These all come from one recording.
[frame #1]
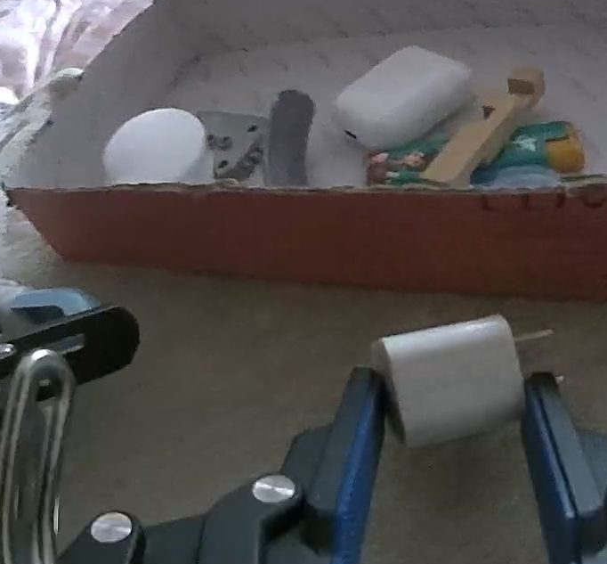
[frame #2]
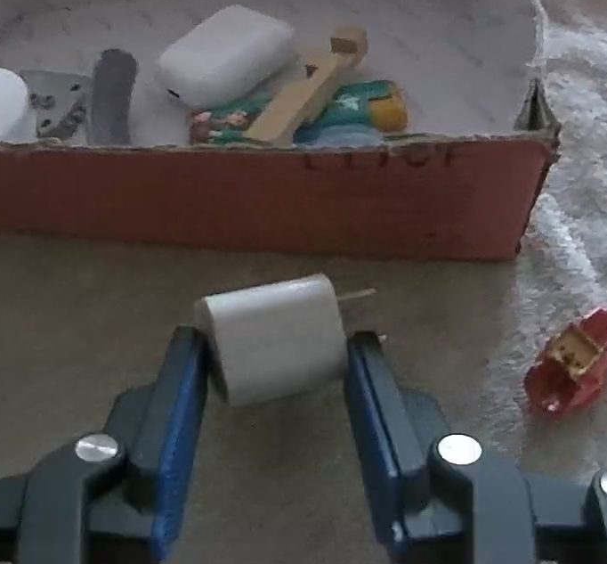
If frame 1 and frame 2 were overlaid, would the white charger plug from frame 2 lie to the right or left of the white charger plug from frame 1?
left
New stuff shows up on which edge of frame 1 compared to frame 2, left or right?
left
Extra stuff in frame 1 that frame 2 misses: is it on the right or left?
left
